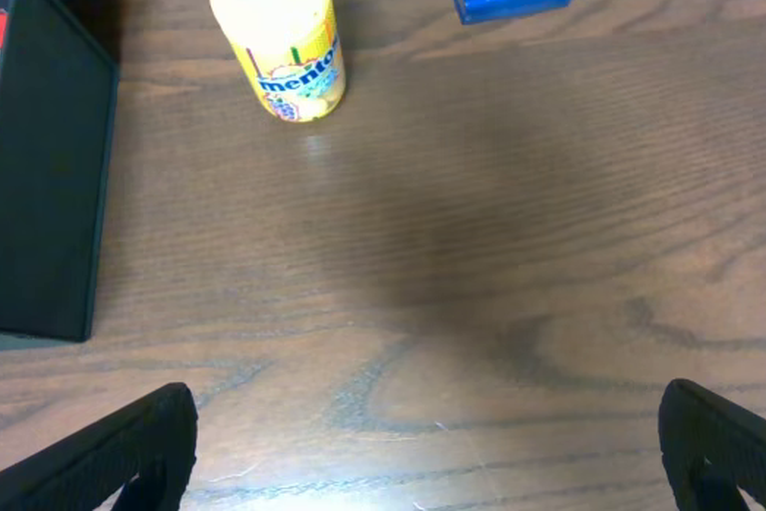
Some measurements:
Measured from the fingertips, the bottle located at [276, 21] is 19.7 centimetres away.
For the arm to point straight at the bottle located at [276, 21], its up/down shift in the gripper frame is 7.5 centimetres up.
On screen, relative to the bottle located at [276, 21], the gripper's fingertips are lower.
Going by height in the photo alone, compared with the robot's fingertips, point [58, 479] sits lower.
